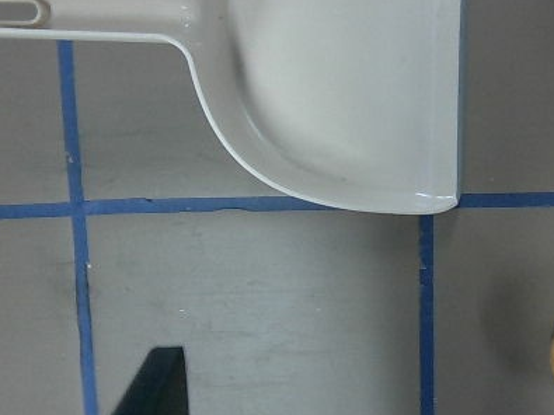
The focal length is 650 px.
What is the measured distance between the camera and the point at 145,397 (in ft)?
0.410

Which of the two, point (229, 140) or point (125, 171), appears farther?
point (125, 171)

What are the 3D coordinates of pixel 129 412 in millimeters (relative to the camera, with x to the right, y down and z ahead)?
(-26, 37, 119)

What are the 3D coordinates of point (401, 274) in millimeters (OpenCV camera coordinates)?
(86, 46, 442)

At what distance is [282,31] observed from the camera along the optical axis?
0.449m

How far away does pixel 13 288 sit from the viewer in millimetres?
464

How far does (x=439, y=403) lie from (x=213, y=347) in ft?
0.532

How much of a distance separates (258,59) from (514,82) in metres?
0.174

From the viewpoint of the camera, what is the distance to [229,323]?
0.454 metres

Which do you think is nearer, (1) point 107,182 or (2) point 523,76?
(2) point 523,76

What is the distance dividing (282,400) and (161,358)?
329mm

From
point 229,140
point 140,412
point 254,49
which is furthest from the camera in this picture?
point 254,49

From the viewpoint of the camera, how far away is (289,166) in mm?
442

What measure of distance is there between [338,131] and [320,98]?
2.6cm

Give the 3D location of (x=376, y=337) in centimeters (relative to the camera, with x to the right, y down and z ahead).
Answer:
(6.9, 9.0, 44.6)

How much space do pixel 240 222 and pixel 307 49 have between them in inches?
5.03

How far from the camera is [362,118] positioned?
44.4 cm

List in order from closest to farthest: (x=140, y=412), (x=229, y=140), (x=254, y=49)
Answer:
(x=140, y=412), (x=229, y=140), (x=254, y=49)

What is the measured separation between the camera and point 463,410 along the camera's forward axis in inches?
17.29

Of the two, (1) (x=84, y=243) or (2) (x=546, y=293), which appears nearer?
(2) (x=546, y=293)

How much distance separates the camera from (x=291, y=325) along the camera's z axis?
0.451 m

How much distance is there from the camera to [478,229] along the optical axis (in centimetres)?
43.4

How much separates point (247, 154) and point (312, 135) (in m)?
0.051
